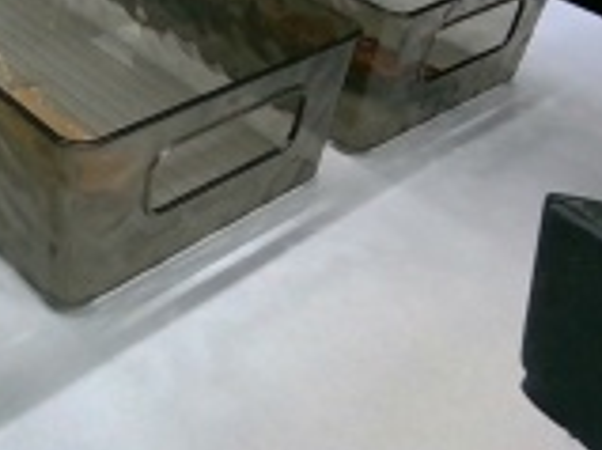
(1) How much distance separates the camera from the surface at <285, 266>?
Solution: 334 mm.
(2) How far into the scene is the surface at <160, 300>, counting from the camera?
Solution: 303 mm.
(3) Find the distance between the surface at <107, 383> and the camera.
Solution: 269 mm.
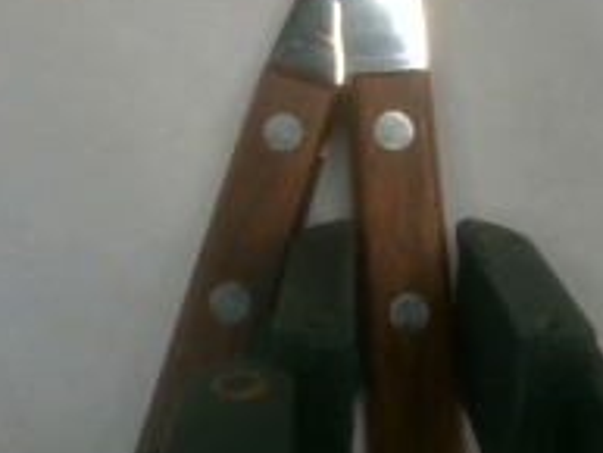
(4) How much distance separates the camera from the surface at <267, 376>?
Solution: 66 mm.
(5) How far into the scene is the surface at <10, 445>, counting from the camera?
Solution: 112 mm.
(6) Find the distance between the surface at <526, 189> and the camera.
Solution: 111 mm.
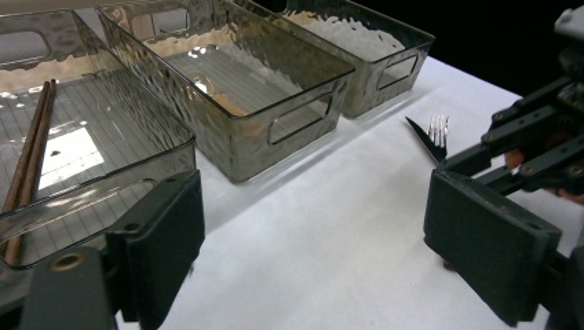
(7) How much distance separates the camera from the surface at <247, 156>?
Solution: 250 mm.
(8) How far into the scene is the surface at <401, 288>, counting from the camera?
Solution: 219 mm.
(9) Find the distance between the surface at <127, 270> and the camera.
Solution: 65 mm.
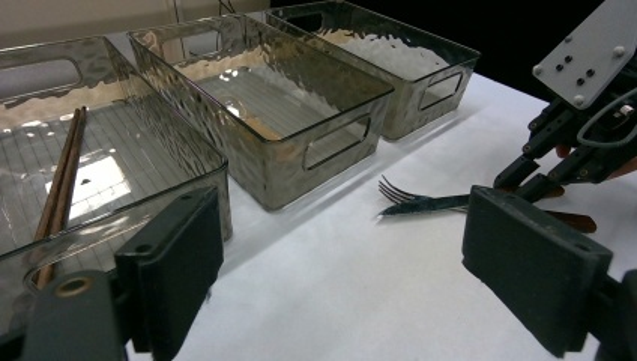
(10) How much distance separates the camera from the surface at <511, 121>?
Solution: 439 mm.
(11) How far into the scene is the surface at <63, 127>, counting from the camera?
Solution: 342 mm.
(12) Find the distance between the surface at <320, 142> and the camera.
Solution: 361 mm.
